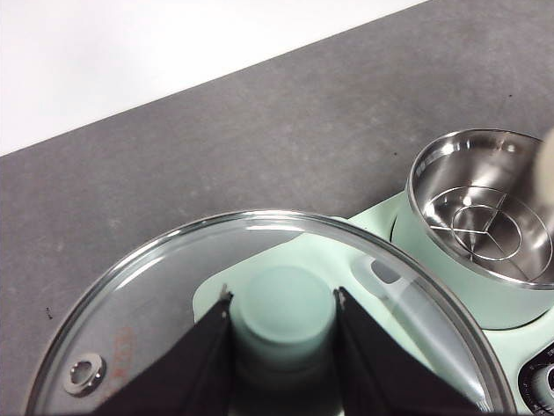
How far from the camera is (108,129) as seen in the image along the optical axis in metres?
0.597

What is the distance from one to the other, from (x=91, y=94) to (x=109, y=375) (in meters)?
0.527

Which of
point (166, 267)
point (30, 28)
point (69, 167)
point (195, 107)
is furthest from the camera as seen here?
point (195, 107)

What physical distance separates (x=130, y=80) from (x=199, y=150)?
15.3cm

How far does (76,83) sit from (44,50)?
0.186ft

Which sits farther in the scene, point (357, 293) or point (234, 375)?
point (357, 293)

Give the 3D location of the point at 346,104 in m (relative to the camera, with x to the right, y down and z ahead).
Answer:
(0.105, -0.158, 0.607)

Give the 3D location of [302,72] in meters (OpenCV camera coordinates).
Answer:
(0.043, -0.225, 0.663)

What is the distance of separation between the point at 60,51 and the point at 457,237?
1.713 feet

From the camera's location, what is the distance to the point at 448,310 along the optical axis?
0.167 meters

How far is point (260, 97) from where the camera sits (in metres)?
0.630

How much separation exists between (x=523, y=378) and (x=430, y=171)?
17.9 cm

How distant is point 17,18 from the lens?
47.0 cm

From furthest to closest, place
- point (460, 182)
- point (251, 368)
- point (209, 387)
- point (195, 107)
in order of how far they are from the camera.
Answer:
point (195, 107) > point (460, 182) > point (251, 368) > point (209, 387)

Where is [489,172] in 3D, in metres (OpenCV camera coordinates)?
(0.198, -0.033, 0.372)

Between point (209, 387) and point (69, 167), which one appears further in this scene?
point (69, 167)

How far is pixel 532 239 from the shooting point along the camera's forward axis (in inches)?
14.62

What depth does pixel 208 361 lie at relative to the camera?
0.086m

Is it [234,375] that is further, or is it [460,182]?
[460,182]

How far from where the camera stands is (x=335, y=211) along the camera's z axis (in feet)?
1.602

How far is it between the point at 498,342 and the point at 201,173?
1.265ft

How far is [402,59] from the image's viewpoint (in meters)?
0.667

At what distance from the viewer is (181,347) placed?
0.289 feet
